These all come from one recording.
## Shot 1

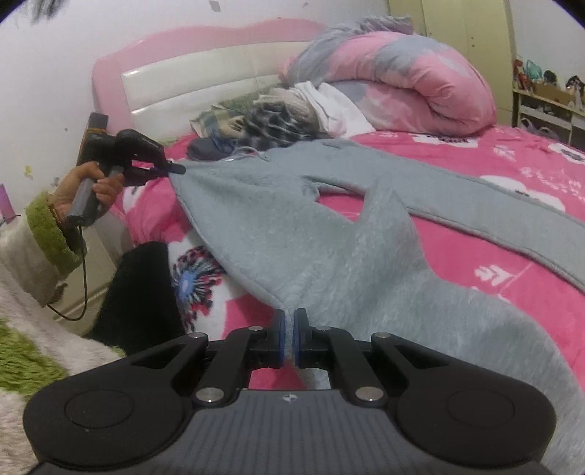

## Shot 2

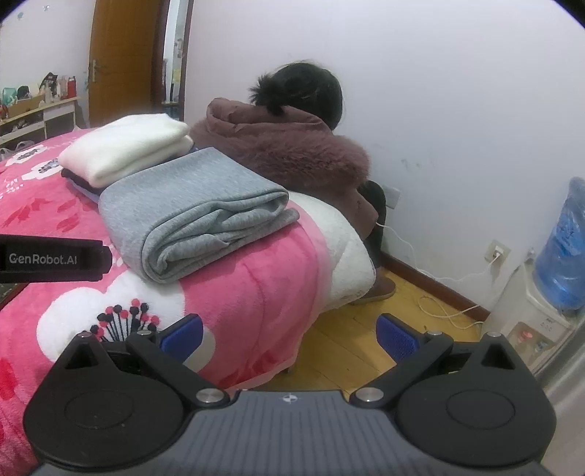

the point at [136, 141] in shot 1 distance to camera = 0.327 metres
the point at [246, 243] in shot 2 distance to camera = 0.354 metres
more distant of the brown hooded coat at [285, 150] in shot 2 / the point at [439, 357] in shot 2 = the brown hooded coat at [285, 150] in shot 2
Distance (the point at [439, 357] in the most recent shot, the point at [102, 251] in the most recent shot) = 0.140 metres
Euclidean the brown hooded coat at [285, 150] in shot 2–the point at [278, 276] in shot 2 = 0.234 metres
